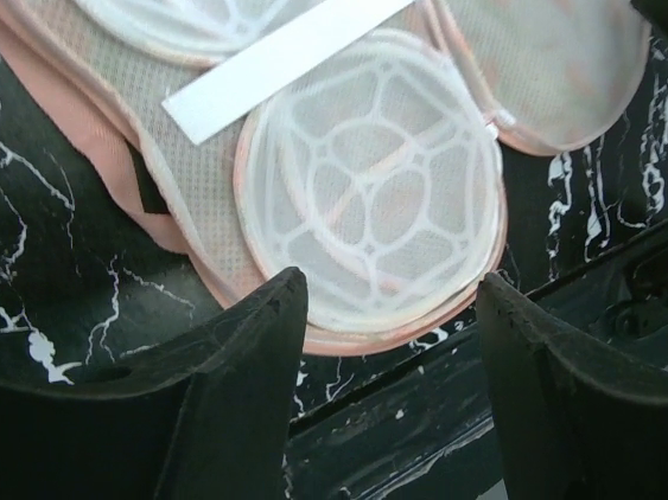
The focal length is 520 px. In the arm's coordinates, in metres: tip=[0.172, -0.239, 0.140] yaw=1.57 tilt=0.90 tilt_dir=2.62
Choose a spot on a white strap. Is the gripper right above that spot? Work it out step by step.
White strap: pixel (290, 32)
Spot straight below the gripper: (275, 234)
Error right in the image ≈ 0.009 m
Error up in the image ≈ 0.091 m
Image right, in the arm's axes = (cos(yaw), sin(yaw)) = (cos(1.57), sin(1.57)) = (0.001, 1.000)
Image up, in the arm's axes = (-sin(yaw), cos(yaw)) = (-1.000, 0.001)
Move = error right × image right + error up × image up = 0.009 × (0.001, 1.000) + 0.091 × (-1.000, 0.001) = (-0.091, 0.009) m
New position = tip + move = (0.172, -0.239) + (-0.091, 0.009) = (0.081, -0.230) m
Distance to move = √((-0.091)² + 0.009²) = 0.091 m
Lined up (within 0.02 m)? 0.091 ≥ 0.02, so no
